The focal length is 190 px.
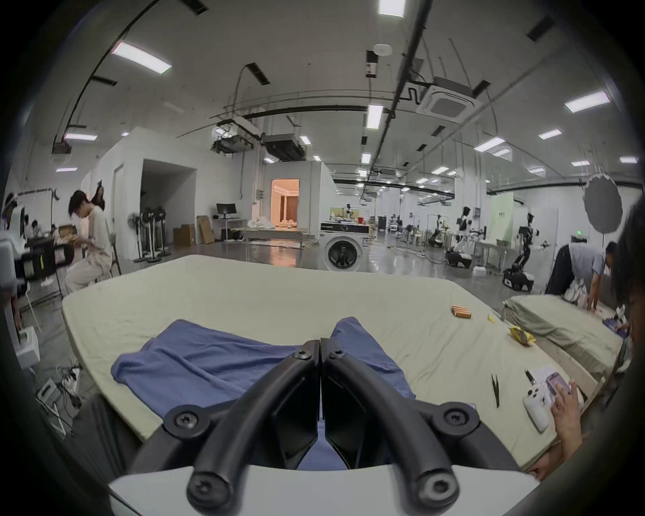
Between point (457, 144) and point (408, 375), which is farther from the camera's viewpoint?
point (457, 144)

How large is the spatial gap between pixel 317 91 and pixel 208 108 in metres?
4.24

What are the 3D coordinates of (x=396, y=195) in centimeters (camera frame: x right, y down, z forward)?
(339.0, -286.8, 803.5)

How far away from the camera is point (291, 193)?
742.4cm

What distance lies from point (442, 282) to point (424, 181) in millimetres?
8618

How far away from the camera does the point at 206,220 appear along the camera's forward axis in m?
5.20

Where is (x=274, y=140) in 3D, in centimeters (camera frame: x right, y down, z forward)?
(-154.8, -379.8, 530.1)

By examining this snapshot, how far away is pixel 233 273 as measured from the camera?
99.6 centimetres

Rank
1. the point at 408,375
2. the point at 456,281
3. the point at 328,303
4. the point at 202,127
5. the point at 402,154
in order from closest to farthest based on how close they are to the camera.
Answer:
1. the point at 408,375
2. the point at 328,303
3. the point at 456,281
4. the point at 202,127
5. the point at 402,154

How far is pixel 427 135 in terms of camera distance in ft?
22.23

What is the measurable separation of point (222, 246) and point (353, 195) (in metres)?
6.04

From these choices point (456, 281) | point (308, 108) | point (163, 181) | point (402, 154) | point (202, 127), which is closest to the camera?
point (456, 281)

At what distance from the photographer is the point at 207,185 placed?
16.821ft

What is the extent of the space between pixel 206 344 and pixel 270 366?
18.9 centimetres

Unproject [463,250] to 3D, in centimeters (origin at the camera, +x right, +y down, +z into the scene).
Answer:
(374.4, -20.5, 420.8)

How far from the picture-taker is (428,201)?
7574 millimetres

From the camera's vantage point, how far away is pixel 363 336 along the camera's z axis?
48.8 centimetres

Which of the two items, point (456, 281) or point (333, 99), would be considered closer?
point (456, 281)

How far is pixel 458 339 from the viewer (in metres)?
0.47

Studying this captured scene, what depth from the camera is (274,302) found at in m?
0.71

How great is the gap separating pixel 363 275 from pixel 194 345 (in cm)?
93.3

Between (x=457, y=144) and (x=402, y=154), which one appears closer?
(x=457, y=144)

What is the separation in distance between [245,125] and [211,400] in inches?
225.55
